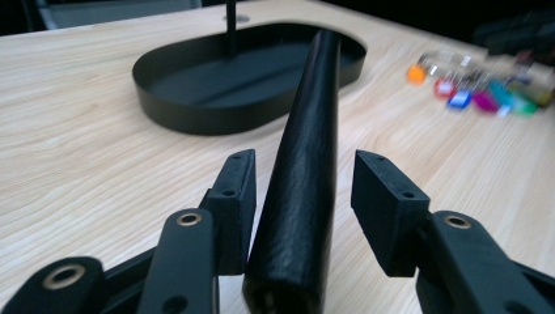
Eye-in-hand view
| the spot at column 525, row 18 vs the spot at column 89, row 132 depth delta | 10.8 centimeters. |
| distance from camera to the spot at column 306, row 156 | 10.2 centimeters. |
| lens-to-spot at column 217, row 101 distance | 29.4 centimeters. |
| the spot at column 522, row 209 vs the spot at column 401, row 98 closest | The spot at column 522, row 209. |
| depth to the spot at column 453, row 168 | 24.7 centimeters. |
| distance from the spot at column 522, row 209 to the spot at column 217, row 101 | 27.9 centimeters. |
